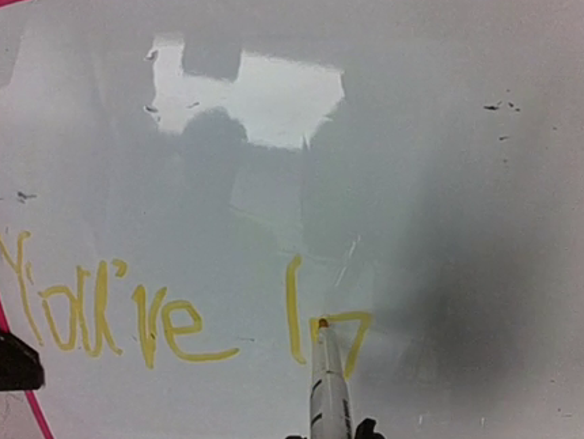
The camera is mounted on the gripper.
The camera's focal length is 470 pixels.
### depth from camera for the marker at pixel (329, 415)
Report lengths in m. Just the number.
0.101

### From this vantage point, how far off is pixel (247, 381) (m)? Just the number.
0.174

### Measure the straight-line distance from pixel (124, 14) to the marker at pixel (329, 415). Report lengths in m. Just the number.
0.133

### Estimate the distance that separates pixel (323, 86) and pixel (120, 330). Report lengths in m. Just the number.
0.124

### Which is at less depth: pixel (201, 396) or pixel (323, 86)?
pixel (323, 86)

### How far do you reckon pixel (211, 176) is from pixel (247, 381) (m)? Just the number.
0.080

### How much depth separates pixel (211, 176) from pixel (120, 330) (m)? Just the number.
0.029

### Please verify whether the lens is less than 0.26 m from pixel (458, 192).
yep

